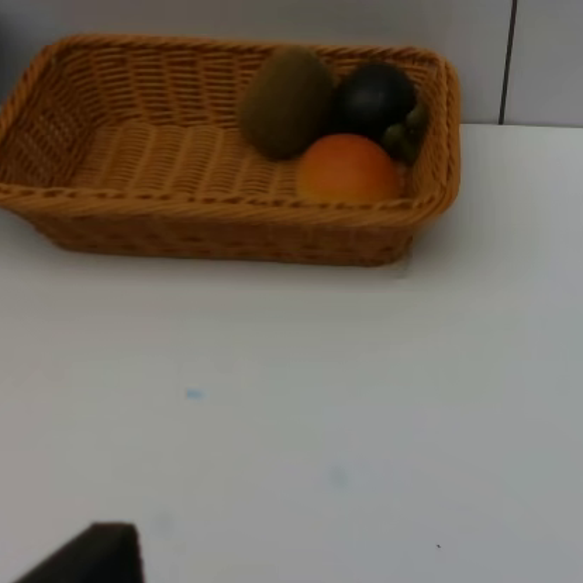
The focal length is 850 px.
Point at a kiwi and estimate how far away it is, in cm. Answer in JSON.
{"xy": [286, 106], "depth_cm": 65.4}
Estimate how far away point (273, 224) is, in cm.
55.0
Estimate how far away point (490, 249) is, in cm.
62.3
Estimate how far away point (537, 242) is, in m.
0.629
